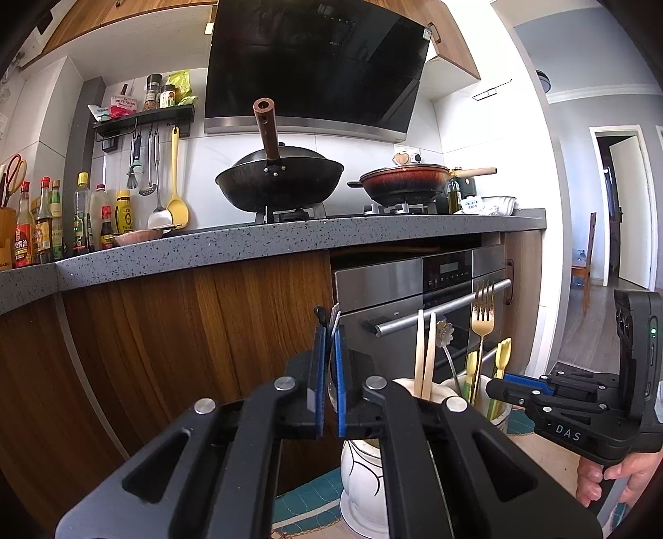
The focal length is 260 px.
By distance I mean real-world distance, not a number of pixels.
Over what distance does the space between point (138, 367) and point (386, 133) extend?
121.4cm

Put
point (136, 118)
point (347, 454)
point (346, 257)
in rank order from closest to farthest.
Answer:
1. point (347, 454)
2. point (346, 257)
3. point (136, 118)

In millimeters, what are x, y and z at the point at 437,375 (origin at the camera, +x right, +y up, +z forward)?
(286, -269, 588)

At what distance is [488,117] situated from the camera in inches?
36.16

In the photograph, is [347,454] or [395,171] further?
[395,171]

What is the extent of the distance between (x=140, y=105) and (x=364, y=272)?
981 millimetres

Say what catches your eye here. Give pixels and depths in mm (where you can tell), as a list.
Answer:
- silver fork (334, 319)
- gold fork (482, 319): 240 mm
- cream vase (360, 489): 126 mm
- grey counter (290, 236): 355 mm

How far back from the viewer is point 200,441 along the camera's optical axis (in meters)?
0.051

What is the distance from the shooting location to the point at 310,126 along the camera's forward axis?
89.4cm

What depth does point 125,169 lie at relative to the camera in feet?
2.106

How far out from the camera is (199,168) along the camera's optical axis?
31.06 inches

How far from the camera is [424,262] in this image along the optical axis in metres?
0.506

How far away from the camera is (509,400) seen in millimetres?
147

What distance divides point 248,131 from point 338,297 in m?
0.778

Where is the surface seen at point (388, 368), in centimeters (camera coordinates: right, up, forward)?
(12.6, -20.1, 49.9)

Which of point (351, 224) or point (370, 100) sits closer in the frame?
point (351, 224)

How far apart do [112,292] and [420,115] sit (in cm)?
154.1

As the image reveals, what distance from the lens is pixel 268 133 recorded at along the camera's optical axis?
1.250 feet
